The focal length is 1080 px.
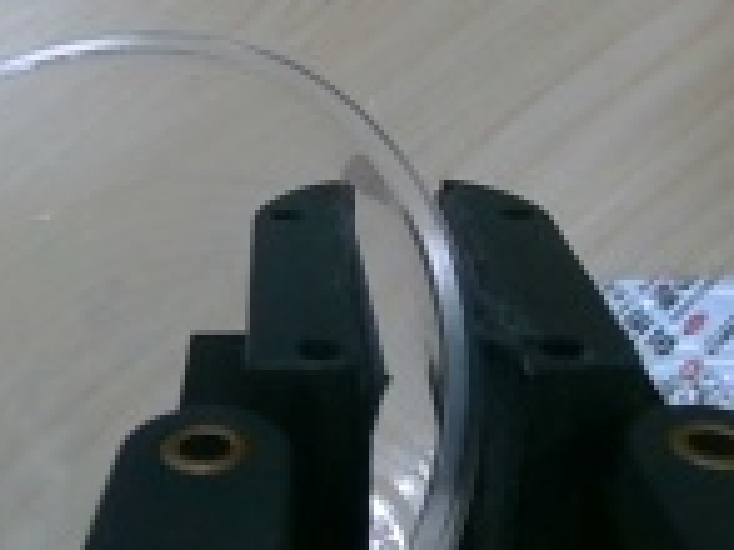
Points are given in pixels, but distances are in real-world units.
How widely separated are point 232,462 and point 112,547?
0.036 feet

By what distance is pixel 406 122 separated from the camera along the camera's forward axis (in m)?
0.256

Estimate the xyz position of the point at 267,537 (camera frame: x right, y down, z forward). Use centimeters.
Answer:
(-0.6, 1.5, 6.4)

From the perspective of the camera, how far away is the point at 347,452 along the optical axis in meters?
0.080

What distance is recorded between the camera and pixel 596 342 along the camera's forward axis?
0.083 meters

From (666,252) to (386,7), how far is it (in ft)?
0.316

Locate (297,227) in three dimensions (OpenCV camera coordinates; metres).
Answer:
(-0.007, -0.004, 0.100)

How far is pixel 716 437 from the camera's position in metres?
0.076

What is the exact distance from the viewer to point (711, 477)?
0.230 ft

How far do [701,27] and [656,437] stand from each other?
0.673 feet

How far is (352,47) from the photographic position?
26.9 cm

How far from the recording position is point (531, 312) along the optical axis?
0.283ft

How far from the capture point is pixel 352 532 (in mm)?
81

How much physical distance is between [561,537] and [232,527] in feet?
0.094

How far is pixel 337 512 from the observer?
8.0 centimetres

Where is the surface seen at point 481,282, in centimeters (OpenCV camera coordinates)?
(1.0, 0.0, 9.2)
